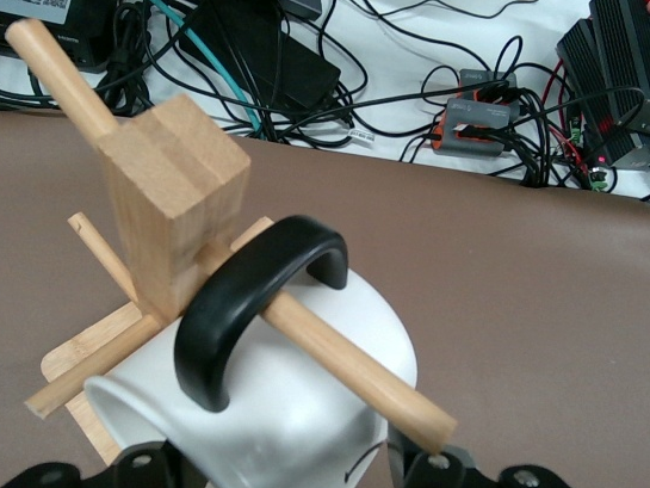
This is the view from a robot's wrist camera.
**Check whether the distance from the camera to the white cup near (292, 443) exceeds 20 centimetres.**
No

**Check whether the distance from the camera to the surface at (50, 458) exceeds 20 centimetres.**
Yes

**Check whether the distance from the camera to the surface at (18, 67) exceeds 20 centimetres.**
Yes

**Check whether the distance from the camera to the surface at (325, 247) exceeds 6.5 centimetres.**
Yes

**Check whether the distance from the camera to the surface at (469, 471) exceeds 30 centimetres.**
No

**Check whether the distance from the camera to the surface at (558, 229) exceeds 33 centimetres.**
Yes

